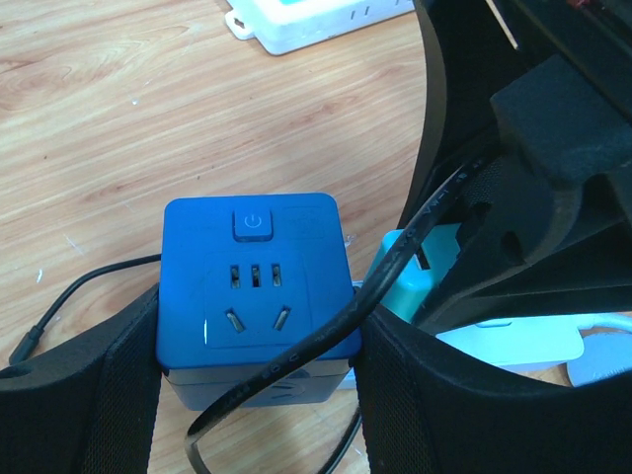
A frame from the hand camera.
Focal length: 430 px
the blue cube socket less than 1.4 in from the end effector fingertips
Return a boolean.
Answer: True
